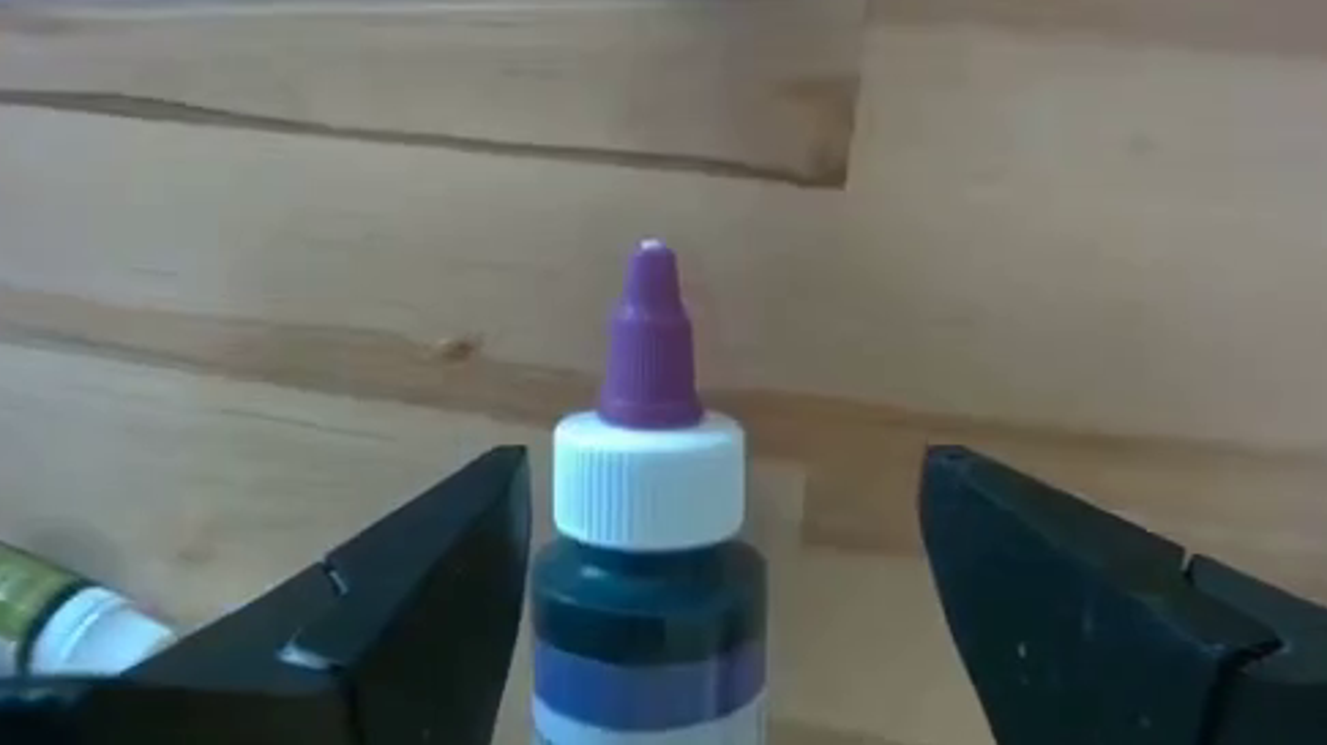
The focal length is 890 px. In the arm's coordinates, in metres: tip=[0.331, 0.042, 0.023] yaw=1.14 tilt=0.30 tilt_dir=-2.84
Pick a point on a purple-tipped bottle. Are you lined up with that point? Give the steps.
Purple-tipped bottle: at (651, 601)
Where the gripper would land: (774, 432)
Gap right in the image ≈ -0.012 m
Gap up in the image ≈ -0.013 m
Image right, in the arm's axes = (cos(yaw), sin(yaw)) = (cos(1.14), sin(1.14)) = (0.418, 0.909)
Image up, in the arm's axes = (-sin(yaw), cos(yaw)) = (-0.909, 0.418)
Move = gap right × image right + gap up × image up = -0.012 × (0.418, 0.909) + (-0.013) × (-0.909, 0.418) = (0.007, -0.016) m
New position = tip + move = (0.331, 0.042) + (0.007, -0.016) = (0.338, 0.026) m
Distance to move = √(0.007² + (-0.016)²) = 0.017 m
Lined up (within 0.02 m)? 0.017 < 0.02, so yes
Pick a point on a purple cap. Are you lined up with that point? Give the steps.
Purple cap: at (651, 399)
Where the gripper would land: (774, 432)
Gap right in the image ≈ -0.014 m
Gap up in the image ≈ 0.010 m
Image right, in the arm's axes = (cos(yaw), sin(yaw)) = (cos(1.14), sin(1.14)) = (0.418, 0.909)
Image up, in the arm's axes = (-sin(yaw), cos(yaw)) = (-0.909, 0.418)
Move = gap right × image right + gap up × image up = -0.014 × (0.418, 0.909) + 0.010 × (-0.909, 0.418) = (-0.015, -0.009) m
New position = tip + move = (0.331, 0.042) + (-0.015, -0.009) = (0.316, 0.033) m
Distance to move = √((-0.015)² + (-0.009)²) = 0.017 m
Lined up (within 0.02 m)? 0.017 < 0.02, so yes
